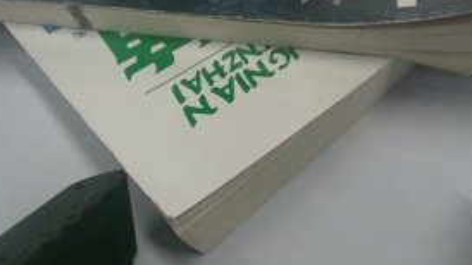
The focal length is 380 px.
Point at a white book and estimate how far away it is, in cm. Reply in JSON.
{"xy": [214, 114], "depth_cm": 9.0}
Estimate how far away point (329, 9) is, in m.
0.097
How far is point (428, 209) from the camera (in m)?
0.100
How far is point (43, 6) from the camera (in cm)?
10.0
